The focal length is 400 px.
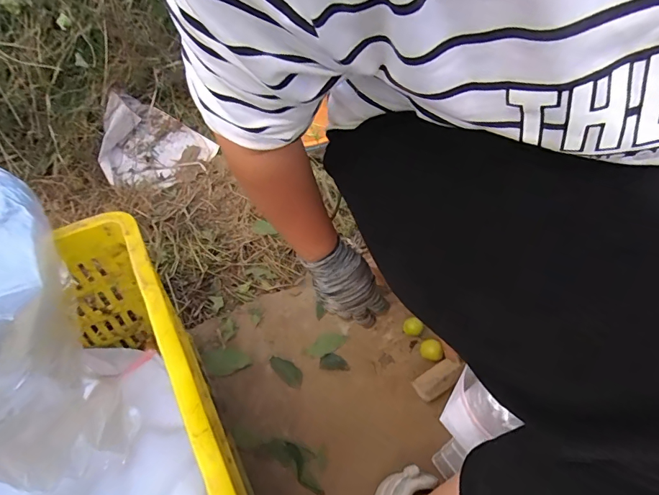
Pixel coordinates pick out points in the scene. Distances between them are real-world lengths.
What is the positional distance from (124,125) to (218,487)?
859 mm

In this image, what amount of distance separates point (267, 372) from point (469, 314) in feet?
1.271

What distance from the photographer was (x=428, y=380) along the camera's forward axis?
600mm

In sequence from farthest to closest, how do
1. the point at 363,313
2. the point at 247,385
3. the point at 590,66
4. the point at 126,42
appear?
the point at 126,42, the point at 247,385, the point at 363,313, the point at 590,66

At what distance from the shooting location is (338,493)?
0.524 metres

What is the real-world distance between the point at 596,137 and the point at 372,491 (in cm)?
50.6

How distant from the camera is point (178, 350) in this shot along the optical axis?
35.0cm

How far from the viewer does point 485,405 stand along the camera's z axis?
37.4cm

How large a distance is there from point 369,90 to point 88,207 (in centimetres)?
75.9

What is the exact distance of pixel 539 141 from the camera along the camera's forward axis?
21.5 cm

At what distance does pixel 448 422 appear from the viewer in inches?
15.90

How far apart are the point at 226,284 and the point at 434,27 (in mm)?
681

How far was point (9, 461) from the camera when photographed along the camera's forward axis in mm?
330

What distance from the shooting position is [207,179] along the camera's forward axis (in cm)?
91.1

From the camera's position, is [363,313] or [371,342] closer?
[363,313]

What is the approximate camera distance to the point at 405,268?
385 mm

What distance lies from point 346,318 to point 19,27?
748mm

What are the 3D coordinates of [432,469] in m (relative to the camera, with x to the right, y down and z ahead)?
(0.139, 0.298, 0.540)

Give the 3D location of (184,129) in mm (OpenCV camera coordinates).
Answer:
(-350, -284, 972)

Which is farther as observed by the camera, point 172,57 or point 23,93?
point 172,57

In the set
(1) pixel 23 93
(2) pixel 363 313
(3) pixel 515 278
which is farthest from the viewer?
(1) pixel 23 93

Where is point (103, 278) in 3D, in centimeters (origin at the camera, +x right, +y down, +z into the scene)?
(-28.1, 3.9, 50.1)

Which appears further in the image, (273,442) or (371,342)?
(371,342)
